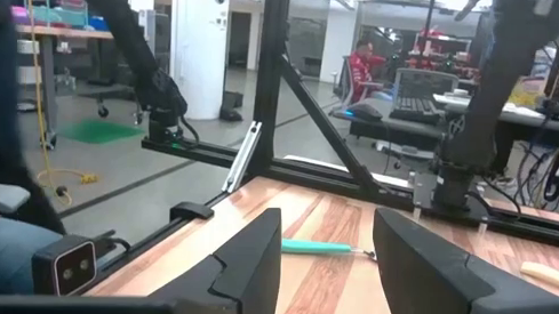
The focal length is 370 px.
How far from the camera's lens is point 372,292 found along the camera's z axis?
41.8cm

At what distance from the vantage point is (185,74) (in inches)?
172.84

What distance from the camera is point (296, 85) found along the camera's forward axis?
26.63 inches

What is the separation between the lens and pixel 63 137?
358.9 cm

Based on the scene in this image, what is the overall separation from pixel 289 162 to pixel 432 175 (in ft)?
1.001

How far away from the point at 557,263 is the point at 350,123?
734 mm

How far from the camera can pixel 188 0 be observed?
13.533ft

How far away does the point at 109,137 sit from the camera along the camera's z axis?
12.350ft

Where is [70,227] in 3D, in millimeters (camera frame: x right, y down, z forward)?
(-1151, 391, 2072)

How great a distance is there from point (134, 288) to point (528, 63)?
52.7cm

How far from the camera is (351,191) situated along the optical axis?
0.687 metres

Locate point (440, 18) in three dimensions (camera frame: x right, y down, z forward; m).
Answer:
(1.889, -1.618, 4.244)

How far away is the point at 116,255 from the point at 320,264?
240 millimetres

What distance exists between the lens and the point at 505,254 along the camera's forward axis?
21.16 inches

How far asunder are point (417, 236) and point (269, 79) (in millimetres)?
634

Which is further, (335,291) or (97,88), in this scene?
(97,88)

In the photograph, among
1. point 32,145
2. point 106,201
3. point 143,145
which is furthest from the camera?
point 32,145

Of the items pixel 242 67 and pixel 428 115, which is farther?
pixel 242 67

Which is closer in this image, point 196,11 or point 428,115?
point 428,115

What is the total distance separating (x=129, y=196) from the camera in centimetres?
253.9

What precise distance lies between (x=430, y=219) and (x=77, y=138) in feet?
12.181

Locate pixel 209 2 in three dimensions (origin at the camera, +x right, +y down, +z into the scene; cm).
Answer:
(-76.7, -171.0, 412.6)

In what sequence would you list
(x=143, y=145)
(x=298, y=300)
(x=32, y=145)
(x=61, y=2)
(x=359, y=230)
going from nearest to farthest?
(x=298, y=300)
(x=359, y=230)
(x=143, y=145)
(x=32, y=145)
(x=61, y=2)
